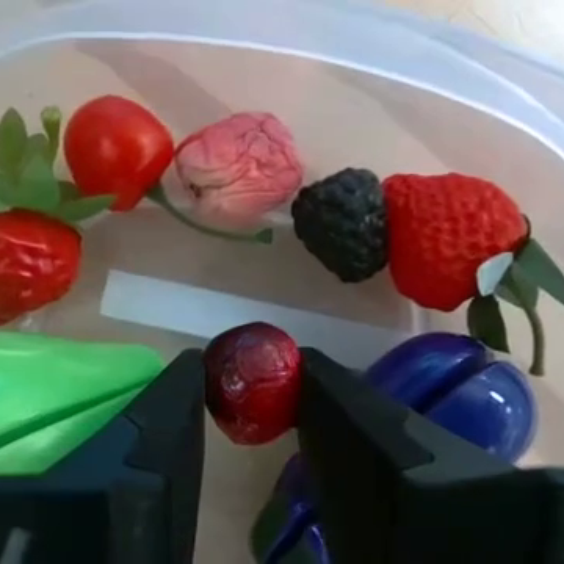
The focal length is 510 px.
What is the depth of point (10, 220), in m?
0.102
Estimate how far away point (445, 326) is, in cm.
13.8
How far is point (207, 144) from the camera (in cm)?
11.2
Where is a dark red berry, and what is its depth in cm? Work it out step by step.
Position in the image: (253, 381)
Endpoints: (253, 323), (253, 445)
Apparent size = 445 - 323 = 122 px
Actual size ≈ 2.4 cm
Distance from the camera = focal length × actual size / apparent size = 510 × 2.4 / 122 = 10.0 cm
